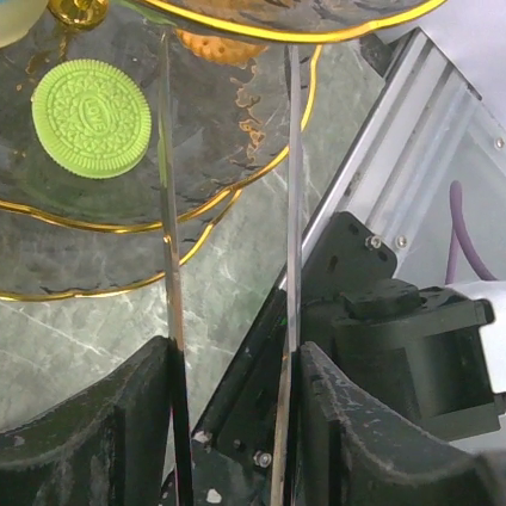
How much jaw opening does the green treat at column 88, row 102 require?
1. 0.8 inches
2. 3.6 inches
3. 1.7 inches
3. 1.7 inches
